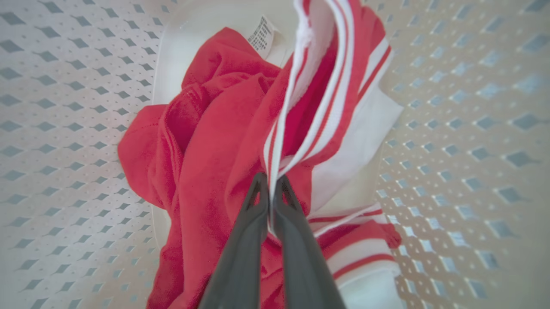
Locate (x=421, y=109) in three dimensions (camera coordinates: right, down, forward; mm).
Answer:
(90, -34, 125)

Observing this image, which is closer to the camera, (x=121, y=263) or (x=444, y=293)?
(x=444, y=293)

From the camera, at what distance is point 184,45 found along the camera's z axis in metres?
0.203

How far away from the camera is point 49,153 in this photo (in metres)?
0.125

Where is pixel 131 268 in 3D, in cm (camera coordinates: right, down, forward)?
(-12.6, 9.1, 17.8)

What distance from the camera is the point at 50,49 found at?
0.114 m

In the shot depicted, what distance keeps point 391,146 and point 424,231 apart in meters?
0.064

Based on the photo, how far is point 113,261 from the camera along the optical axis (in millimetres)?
168

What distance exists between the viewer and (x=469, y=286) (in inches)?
3.37

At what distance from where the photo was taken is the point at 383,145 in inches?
6.49

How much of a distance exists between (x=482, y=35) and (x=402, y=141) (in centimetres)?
7.1

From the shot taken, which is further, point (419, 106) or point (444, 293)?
point (419, 106)

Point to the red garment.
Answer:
(206, 149)

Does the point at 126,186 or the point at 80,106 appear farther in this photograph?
the point at 126,186

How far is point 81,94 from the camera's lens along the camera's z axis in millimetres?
138

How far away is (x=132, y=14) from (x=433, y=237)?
0.255 m

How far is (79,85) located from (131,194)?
0.328 feet

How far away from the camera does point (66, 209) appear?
139mm
